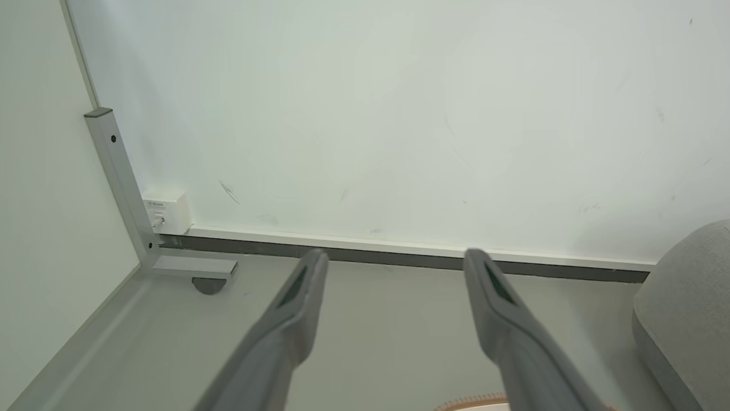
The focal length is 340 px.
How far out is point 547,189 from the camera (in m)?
0.74

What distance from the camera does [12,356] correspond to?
1.455 feet

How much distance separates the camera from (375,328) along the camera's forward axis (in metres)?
0.69

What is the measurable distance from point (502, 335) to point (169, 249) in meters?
0.93

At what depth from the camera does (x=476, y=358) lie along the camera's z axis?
627mm

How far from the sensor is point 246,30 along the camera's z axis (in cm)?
64.1

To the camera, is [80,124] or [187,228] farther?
[187,228]

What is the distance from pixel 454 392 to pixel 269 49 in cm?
70.3

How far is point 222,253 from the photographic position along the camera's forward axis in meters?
0.86

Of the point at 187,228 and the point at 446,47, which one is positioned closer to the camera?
the point at 446,47

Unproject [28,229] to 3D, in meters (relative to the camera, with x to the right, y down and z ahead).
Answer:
(-0.458, 0.032, 0.471)

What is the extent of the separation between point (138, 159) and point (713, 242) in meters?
1.10

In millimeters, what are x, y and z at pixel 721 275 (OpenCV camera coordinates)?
(533, 102, 446)

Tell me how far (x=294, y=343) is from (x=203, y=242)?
0.86m

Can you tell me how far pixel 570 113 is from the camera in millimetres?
658

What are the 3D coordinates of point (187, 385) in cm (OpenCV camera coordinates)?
(-30.1, 30.5, 56.4)

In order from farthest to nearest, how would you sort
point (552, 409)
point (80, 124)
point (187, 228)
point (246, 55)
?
point (187, 228)
point (246, 55)
point (80, 124)
point (552, 409)

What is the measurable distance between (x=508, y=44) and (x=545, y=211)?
375mm

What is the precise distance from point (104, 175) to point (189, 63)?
0.26 metres

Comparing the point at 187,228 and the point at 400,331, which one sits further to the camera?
the point at 187,228

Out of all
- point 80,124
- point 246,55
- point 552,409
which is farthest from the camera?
point 246,55

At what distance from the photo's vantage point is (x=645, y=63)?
602 millimetres

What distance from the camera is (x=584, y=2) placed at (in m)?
0.57
